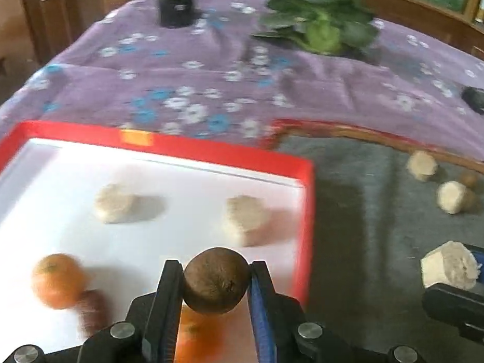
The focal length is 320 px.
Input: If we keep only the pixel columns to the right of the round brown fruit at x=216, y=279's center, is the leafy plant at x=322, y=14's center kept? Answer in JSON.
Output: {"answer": "yes"}
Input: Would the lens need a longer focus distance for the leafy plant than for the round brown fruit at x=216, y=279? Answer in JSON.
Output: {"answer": "yes"}
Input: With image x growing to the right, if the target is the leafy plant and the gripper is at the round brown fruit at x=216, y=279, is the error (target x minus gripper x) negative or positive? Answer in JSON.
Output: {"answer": "positive"}
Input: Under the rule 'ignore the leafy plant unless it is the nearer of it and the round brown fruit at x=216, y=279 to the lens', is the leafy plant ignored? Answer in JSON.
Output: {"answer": "yes"}
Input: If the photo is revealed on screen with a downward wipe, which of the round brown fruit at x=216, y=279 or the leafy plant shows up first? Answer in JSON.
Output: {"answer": "the leafy plant"}
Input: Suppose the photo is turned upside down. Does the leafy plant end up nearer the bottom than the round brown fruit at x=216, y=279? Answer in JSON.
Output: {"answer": "yes"}
